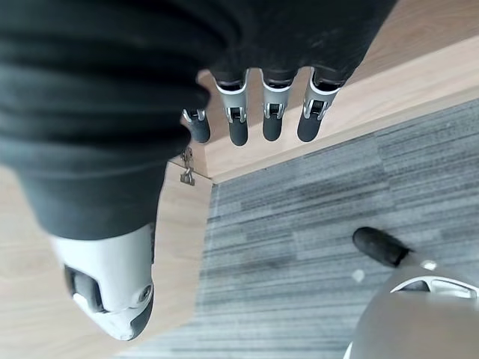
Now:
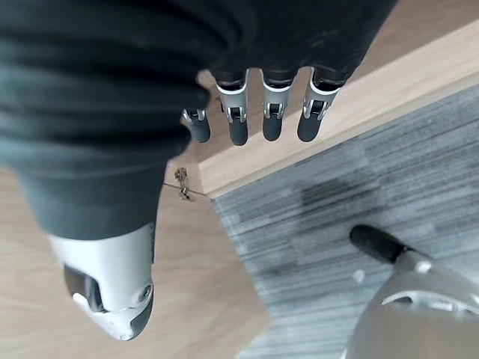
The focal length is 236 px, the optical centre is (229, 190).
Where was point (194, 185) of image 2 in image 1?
[199, 167]
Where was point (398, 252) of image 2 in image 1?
[402, 255]
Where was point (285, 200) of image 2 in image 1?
[290, 193]
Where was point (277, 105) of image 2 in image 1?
on the gripper
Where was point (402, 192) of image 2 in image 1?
[412, 195]
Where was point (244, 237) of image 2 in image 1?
[244, 226]
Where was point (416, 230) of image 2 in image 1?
[421, 235]
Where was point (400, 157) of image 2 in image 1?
[414, 159]
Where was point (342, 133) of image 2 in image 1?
[357, 128]
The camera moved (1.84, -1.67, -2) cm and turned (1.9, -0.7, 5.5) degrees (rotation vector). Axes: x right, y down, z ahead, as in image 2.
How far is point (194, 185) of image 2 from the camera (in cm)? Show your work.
Same point in image 1: (199, 167)
Lens distortion: small
Without the rotation = (199, 167) rotated by (-1.9, 0.7, -5.5) degrees = (200, 178)
Disparity in y = 178 - 185 = -7 px, too small to triangulate
Depth by eye ~ 74.5 cm
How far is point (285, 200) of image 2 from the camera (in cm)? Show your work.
Same point in image 1: (290, 193)
Lens distortion: small
Without the rotation = (290, 193) rotated by (-1.9, 0.7, -5.5) degrees = (293, 195)
Disparity in x = 293 - 285 = 8 px, too small to triangulate
Depth by eye ~ 68.9 cm
